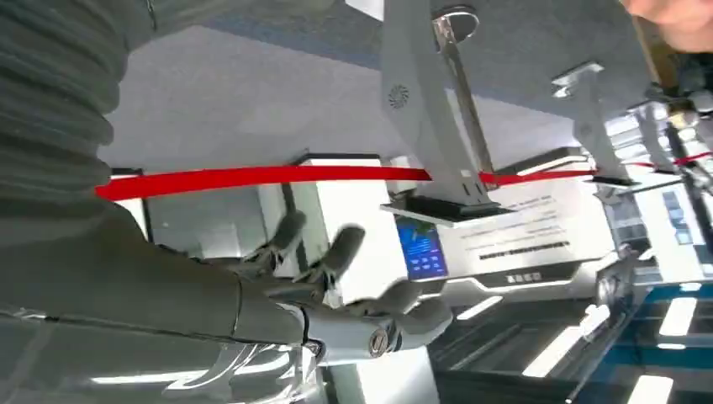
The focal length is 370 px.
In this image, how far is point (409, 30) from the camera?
1345 mm

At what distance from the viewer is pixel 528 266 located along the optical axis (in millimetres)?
7311

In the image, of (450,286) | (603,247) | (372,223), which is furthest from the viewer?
(450,286)

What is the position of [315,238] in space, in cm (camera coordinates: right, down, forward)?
(-38.8, 31.5, 340.9)

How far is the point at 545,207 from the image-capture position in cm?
702.3

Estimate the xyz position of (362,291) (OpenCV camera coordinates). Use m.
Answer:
(0.052, 0.810, 3.402)

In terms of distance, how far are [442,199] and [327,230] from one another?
2.090 m

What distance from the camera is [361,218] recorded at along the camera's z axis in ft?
11.940

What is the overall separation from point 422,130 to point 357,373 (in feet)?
8.388

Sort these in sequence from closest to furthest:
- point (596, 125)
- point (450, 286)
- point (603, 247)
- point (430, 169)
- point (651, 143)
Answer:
point (430, 169) → point (596, 125) → point (651, 143) → point (603, 247) → point (450, 286)

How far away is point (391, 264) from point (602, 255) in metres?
4.857

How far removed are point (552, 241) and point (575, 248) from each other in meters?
0.402

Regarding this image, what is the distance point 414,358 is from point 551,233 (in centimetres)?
466.9

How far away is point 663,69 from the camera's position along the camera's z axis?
6.218 ft

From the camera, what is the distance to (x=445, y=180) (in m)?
1.281

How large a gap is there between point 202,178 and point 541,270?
7595 mm

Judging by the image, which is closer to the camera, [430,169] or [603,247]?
[430,169]

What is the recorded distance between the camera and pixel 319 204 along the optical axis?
3318 mm

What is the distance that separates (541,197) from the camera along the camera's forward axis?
7.069m

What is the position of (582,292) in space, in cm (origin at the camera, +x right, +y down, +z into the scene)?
(416.5, 162.1, 667.9)

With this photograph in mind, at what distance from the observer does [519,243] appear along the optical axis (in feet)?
24.280

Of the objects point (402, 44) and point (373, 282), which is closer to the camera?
point (402, 44)

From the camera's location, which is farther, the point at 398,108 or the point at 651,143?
the point at 651,143
